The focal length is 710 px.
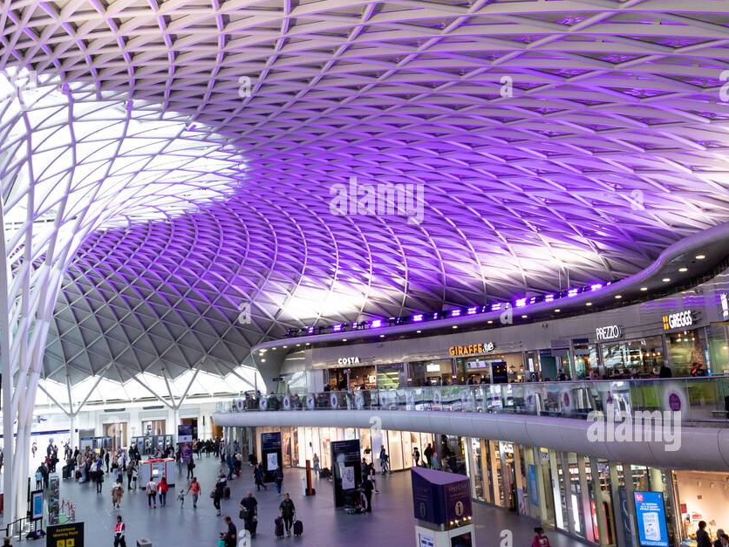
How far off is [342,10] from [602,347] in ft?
124

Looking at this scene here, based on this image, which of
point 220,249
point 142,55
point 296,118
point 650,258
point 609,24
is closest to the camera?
point 609,24

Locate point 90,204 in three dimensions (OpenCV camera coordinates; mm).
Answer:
(-16125, -4079, 42019)

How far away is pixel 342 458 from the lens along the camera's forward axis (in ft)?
116

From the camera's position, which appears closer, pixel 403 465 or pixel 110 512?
pixel 110 512

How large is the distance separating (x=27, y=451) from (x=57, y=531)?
2565 cm

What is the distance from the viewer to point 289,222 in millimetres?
59516

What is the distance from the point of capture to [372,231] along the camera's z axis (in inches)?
2311

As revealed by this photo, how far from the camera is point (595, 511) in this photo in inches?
1104

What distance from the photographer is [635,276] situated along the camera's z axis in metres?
40.1

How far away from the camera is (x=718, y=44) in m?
19.7

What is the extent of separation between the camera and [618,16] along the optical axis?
19404mm

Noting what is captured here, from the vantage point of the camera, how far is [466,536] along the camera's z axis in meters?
20.0

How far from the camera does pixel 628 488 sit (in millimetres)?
24910

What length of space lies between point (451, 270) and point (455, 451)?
20.8 metres

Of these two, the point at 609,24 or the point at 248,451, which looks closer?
the point at 609,24

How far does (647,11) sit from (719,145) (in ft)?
39.6

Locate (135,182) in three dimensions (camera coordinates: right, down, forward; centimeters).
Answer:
(-1382, -550, 4304)

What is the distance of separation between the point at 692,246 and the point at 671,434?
13.5 metres

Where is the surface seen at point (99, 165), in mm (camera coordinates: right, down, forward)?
(-14226, -5837, 38309)

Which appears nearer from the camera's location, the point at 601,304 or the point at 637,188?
the point at 637,188

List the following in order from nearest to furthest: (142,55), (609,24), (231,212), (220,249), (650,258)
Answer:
(609,24), (142,55), (650,258), (231,212), (220,249)

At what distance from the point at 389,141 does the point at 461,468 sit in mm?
18653
